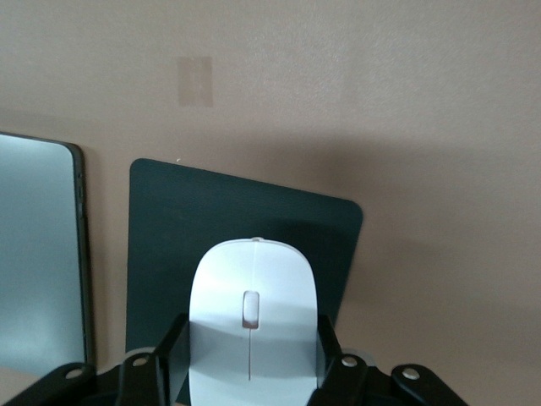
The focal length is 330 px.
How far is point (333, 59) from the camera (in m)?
0.19
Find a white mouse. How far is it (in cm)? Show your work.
Pixel: (252, 300)
Edges: (189, 322), (316, 322)
Apparent size = 316 - 189 = 127 px
Real size ≈ 5.6 cm
Distance = focal length × real size / apparent size = 330 × 5.6 / 127 = 14.6 cm
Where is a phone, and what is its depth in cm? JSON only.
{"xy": [46, 304], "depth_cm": 26.6}
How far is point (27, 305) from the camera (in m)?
0.27
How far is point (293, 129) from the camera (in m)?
0.20
